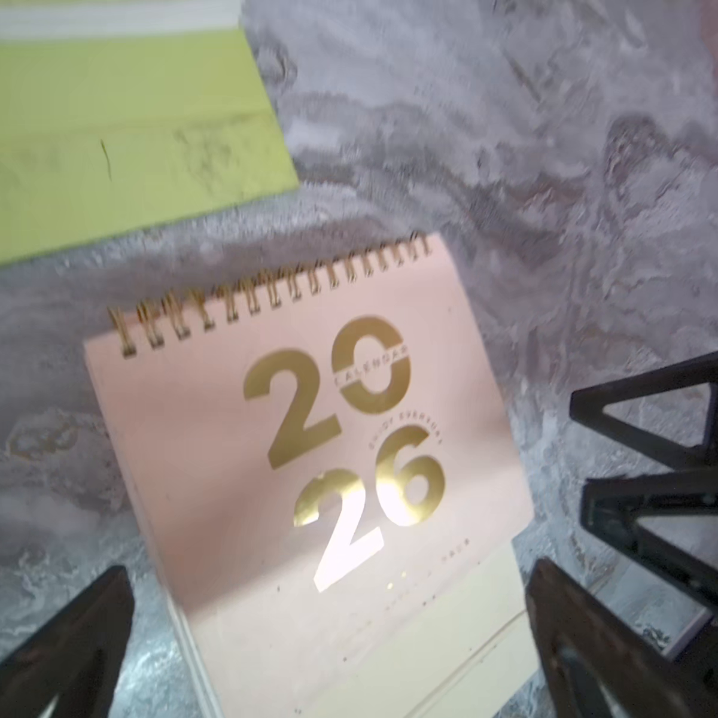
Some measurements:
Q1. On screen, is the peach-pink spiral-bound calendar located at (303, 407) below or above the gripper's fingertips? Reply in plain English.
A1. The peach-pink spiral-bound calendar located at (303, 407) appears above the gripper's fingertips in the photo.

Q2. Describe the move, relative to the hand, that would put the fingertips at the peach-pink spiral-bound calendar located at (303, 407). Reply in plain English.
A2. It's 1.1 cm to the left, 0.4 cm up and 6.1 cm forward.

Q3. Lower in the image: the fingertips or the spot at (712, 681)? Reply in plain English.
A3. In the image, the spot at (712, 681) appears lower than the fingertips.

